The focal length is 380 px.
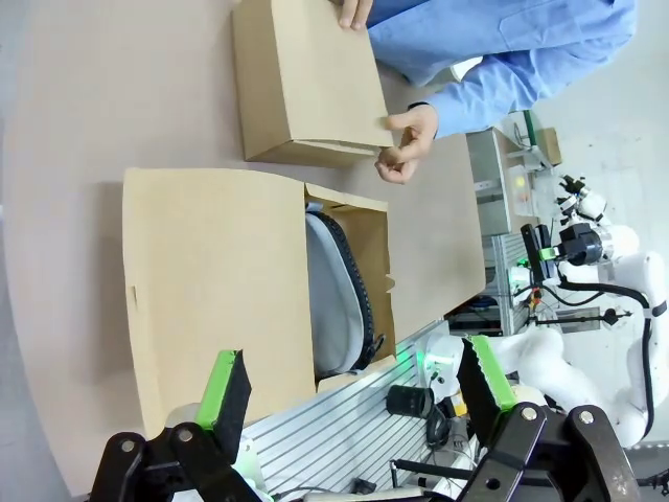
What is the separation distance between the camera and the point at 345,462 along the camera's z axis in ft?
2.552

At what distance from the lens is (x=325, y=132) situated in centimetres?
45.0

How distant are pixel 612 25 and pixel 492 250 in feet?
5.267

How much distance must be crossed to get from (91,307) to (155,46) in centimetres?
30.6

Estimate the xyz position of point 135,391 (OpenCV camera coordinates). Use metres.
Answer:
(-0.202, 0.137, 0.331)

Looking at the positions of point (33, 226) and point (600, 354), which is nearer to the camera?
point (33, 226)

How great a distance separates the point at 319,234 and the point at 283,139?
0.394 feet

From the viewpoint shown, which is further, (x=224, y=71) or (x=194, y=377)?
(x=224, y=71)

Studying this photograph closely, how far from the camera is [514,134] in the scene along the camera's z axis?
2.130m

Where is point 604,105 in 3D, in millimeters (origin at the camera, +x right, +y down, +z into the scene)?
(2087, -1169, 2231)

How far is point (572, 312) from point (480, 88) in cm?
234.9

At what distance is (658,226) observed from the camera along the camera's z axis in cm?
211.7

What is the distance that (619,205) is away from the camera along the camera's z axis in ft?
7.619

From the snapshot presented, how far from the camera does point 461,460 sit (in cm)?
102.2

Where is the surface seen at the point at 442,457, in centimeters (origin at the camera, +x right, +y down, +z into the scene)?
(34.7, 64.5, 106.7)

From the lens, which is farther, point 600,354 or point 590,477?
point 600,354

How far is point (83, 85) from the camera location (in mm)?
304

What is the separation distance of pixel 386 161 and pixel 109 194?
40.1 centimetres

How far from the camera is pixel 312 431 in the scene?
0.714m

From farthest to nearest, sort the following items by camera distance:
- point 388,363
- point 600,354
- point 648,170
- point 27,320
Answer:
point 600,354 > point 648,170 > point 388,363 > point 27,320

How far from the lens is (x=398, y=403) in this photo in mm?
908

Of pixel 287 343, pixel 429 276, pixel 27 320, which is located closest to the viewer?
pixel 27 320

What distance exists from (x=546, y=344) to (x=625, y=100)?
2.542 meters
